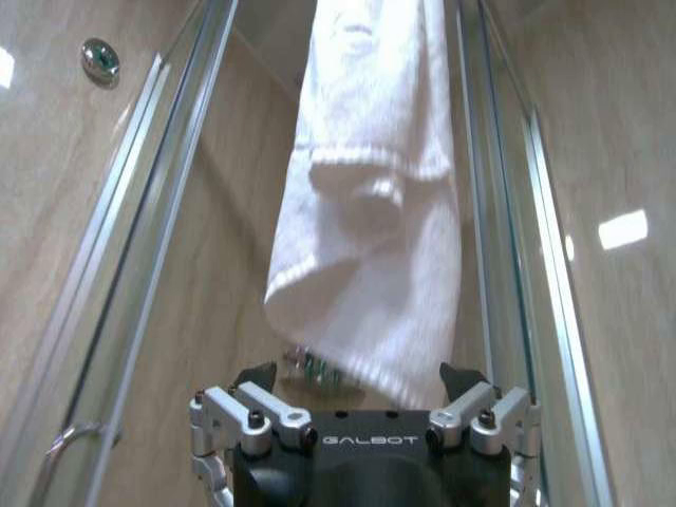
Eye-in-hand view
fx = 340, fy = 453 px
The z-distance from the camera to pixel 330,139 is 15.1in.
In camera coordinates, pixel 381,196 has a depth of 14.8in.
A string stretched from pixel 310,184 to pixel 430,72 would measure 7.5in.
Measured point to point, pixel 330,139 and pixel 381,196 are 3.0in apart.
